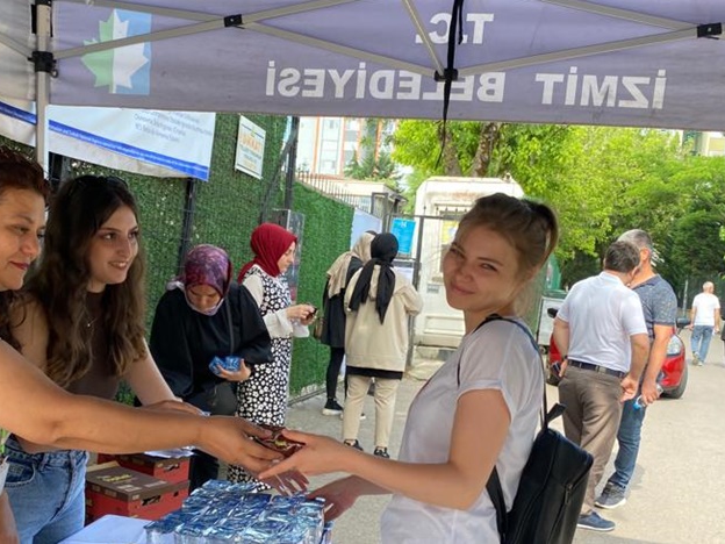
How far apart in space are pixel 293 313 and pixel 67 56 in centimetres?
268

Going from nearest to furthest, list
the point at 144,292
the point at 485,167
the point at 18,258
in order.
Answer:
the point at 18,258
the point at 144,292
the point at 485,167

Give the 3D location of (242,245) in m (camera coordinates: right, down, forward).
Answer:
(-1.28, -0.28, 7.33)

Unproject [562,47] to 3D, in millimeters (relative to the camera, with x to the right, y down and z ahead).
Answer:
(777, -876, 2763)

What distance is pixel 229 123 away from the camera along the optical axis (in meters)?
6.55

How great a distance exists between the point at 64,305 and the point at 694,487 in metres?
6.20

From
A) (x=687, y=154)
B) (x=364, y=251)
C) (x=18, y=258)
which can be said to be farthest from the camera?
(x=687, y=154)

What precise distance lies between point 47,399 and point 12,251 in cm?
34

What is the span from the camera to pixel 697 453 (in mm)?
7841

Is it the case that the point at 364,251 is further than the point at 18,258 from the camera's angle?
Yes

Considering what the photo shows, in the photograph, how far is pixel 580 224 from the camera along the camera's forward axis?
87.6 ft

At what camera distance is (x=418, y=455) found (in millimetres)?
1720

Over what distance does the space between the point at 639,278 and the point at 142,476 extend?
402cm

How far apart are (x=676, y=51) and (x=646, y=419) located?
7.87 m

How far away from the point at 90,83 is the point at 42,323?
1362 millimetres

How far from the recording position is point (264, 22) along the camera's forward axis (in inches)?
111

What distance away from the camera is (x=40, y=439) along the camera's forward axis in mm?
1268

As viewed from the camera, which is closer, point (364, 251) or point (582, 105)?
point (582, 105)

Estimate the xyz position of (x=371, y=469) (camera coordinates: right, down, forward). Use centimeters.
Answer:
(2, 43, 154)

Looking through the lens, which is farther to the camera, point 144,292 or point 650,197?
point 650,197

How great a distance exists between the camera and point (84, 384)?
2.23m

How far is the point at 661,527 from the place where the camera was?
5341mm

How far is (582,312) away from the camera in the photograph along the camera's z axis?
514 centimetres
